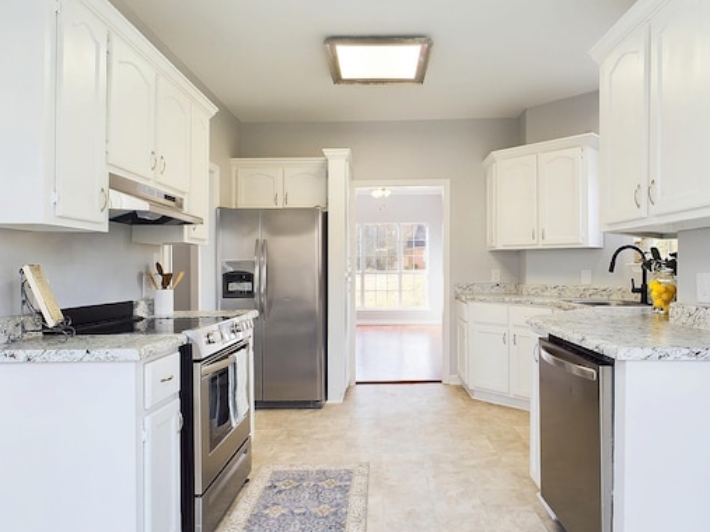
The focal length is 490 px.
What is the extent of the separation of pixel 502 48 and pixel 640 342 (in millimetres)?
2471

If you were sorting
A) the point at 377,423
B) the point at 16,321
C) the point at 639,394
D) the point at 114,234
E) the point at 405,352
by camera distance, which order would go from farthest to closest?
the point at 405,352 → the point at 377,423 → the point at 114,234 → the point at 16,321 → the point at 639,394

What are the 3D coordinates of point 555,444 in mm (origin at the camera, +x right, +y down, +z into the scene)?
(835, 743, 1999)

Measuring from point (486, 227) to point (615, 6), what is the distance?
2352mm

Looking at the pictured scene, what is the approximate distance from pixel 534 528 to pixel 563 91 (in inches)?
136

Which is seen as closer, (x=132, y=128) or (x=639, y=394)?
(x=639, y=394)

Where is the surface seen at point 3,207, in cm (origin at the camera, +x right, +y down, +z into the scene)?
(-119, -20, 171)

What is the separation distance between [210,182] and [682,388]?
3.72 metres

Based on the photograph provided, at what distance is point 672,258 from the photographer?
2.94m

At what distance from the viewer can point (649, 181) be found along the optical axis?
6.02ft

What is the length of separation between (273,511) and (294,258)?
2170 mm

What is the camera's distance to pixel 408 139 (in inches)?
194

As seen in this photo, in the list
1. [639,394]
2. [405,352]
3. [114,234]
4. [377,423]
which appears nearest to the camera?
[639,394]

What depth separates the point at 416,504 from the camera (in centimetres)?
240

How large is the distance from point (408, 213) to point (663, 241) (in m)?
6.25

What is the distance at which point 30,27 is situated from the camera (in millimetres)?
1705

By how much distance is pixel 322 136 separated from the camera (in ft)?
16.3

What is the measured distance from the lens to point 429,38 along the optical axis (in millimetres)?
3125

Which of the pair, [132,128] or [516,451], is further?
[516,451]

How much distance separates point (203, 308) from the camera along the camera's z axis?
13.8 feet

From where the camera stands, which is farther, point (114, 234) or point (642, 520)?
point (114, 234)

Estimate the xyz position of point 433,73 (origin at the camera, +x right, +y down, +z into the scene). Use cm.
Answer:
(61, -149, 375)

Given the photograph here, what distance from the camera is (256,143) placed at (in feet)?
16.5
